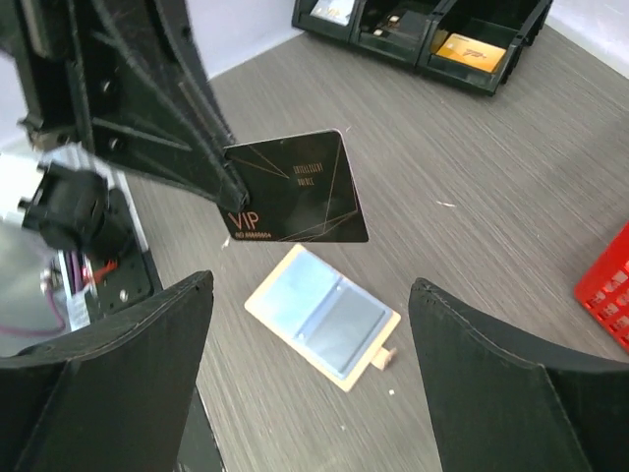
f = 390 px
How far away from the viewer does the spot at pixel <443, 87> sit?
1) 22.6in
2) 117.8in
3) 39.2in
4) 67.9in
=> 1
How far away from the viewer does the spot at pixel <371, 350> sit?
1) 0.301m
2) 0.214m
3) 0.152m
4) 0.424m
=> 4
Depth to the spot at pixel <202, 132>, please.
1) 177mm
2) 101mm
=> 1
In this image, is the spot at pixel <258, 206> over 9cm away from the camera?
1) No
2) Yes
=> 2
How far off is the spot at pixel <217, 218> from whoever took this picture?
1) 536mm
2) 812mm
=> 1
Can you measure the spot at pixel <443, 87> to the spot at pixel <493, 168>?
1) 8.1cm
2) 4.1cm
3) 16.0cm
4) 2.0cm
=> 3
